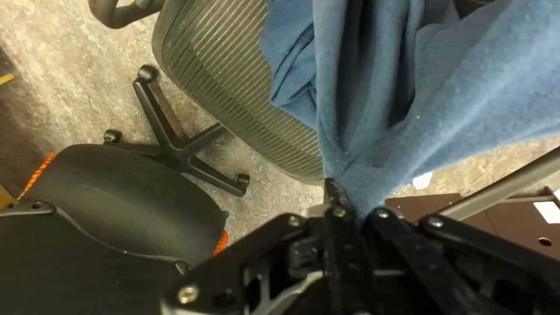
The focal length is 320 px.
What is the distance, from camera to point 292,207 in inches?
56.76

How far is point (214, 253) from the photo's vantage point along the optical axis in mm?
793

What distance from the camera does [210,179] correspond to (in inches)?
49.81

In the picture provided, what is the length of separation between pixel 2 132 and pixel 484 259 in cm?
179.3

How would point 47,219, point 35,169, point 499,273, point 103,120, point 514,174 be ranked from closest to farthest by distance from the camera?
1. point 499,273
2. point 514,174
3. point 47,219
4. point 103,120
5. point 35,169

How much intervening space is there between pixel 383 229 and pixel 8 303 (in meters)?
0.605

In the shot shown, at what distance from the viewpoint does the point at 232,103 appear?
705 mm

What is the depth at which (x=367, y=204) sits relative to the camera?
0.445ft

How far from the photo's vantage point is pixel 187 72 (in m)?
0.652

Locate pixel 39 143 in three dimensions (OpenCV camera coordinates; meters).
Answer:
(-1.041, -0.064, 1.383)

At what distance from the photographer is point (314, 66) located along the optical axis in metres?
0.518

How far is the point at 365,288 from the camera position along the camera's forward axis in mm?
79

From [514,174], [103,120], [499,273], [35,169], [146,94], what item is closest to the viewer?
[499,273]

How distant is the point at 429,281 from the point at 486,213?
1341mm

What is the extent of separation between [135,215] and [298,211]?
34.06 inches

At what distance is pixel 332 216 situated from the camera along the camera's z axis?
0.126 m

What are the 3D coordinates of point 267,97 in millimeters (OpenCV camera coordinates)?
(-30, -127, 676)

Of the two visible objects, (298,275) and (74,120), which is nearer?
(298,275)

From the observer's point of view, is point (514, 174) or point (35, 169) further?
point (35, 169)

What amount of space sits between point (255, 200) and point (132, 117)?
61.0 cm

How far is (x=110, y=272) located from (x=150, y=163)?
0.296 meters

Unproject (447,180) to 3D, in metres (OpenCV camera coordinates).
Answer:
(0.656, 0.089, 1.268)

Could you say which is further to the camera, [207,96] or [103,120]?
[103,120]
